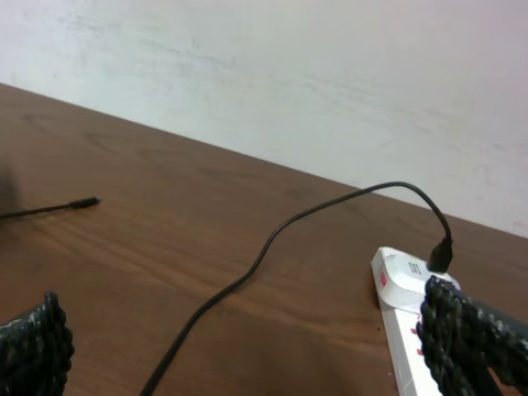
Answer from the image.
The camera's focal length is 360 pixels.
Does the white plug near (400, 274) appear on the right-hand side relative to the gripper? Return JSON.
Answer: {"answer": true}
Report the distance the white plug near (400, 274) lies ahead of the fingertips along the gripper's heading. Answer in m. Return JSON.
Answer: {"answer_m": 0.194}
